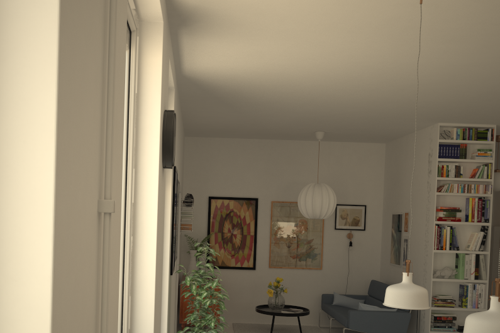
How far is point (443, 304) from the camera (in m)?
7.010
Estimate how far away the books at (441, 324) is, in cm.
702.9
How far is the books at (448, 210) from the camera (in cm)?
700.9
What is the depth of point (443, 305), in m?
7.000
